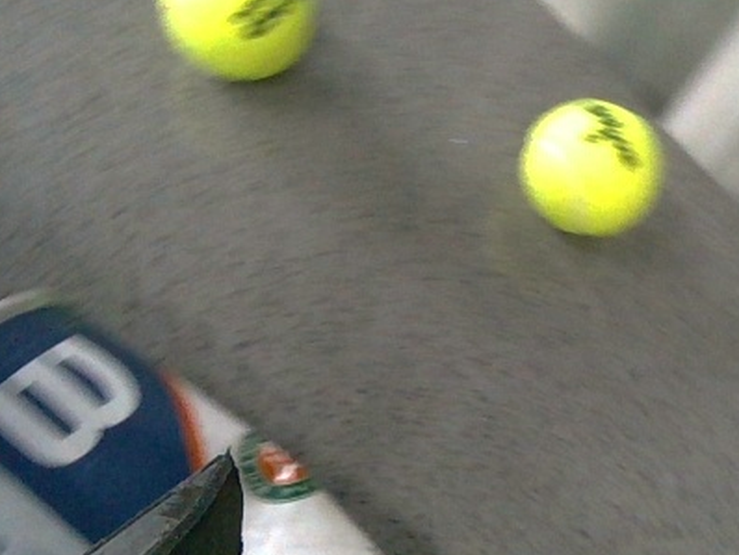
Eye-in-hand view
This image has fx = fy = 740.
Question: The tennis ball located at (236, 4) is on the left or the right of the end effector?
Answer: Left, I think.

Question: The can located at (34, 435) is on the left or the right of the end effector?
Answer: Left, I think.

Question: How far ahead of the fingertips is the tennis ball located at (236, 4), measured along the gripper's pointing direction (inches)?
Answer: 11.1 inches forward.

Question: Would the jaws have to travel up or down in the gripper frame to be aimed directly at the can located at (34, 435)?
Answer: It's down in the gripper's frame.

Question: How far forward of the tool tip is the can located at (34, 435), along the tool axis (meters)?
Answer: Close to 0.089 meters.

